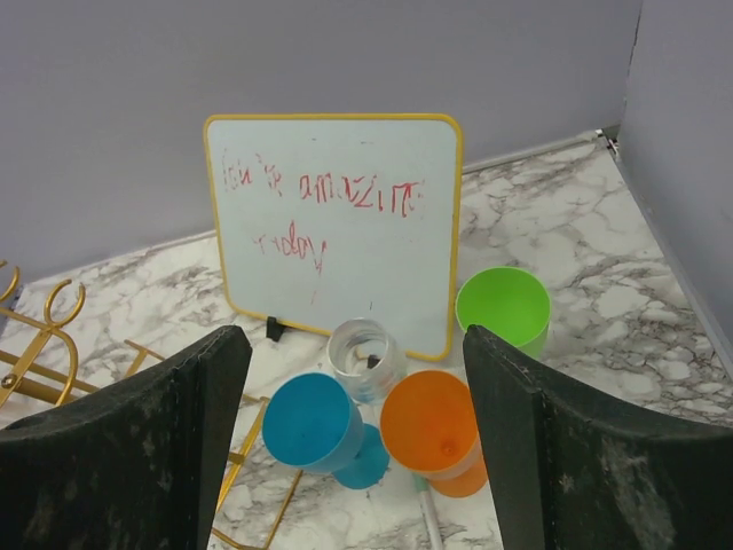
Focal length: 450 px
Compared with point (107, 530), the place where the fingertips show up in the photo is higher.
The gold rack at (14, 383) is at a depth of 28 cm.
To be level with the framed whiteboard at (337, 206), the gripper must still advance 33 cm.
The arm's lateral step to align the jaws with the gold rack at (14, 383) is 22 cm left.
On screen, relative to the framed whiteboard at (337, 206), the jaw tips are lower.
